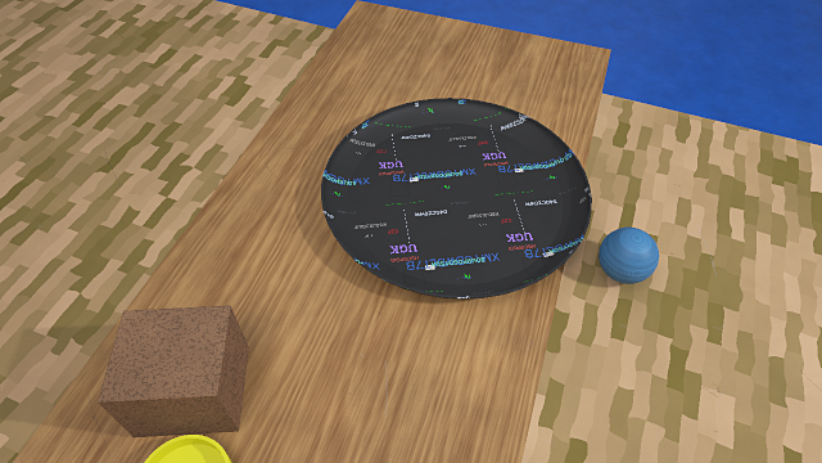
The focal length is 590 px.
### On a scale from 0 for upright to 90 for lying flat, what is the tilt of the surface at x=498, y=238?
90°

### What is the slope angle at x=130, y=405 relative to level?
88°

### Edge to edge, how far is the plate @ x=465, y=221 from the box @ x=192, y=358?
3.8 in

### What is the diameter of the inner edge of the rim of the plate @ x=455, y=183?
8.7 in

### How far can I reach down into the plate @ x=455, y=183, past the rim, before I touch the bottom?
0.5 in

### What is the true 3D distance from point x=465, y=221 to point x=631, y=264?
5.2 in

